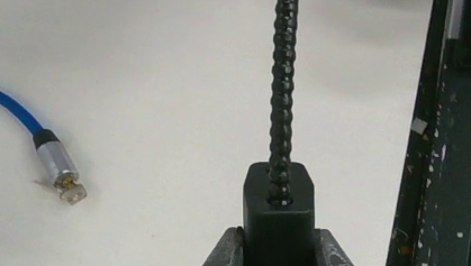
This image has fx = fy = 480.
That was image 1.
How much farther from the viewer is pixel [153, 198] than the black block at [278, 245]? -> In this image, pixel [153, 198] is behind the black block at [278, 245] by roughly 33.2 cm.
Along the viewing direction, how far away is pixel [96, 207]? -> The range from the camera to pixel [96, 207] is 45.7 cm.
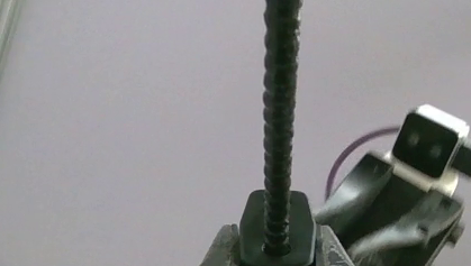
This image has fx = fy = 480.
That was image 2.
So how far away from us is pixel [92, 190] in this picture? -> The distance between the lens and pixel [92, 190] is 90.2 cm.
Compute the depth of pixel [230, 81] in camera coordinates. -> In this image, the depth of pixel [230, 81] is roughly 84.2 cm.
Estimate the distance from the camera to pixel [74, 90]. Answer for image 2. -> The distance from the camera to pixel [74, 90] is 91.4 cm.
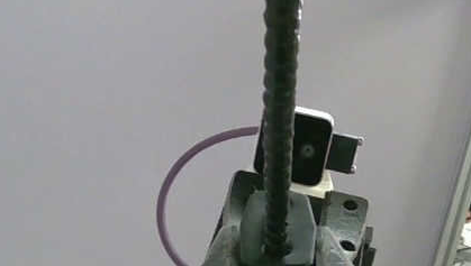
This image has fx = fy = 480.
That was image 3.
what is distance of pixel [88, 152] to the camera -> Relative to the camera, pixel [88, 152] sits at a depth of 80.5 cm.
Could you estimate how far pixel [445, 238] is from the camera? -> From the look of it, pixel [445, 238] is 75.7 cm from the camera.
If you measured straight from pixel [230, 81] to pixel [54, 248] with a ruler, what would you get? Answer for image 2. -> From pixel [230, 81] to pixel [54, 248] it is 45.2 cm.
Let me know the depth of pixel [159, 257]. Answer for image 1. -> The depth of pixel [159, 257] is 42.4 cm.
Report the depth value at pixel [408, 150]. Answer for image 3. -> Along the camera's viewing axis, pixel [408, 150] is 77.5 cm out.
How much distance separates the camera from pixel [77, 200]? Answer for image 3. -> Relative to the camera, pixel [77, 200] sits at a depth of 80.6 cm.
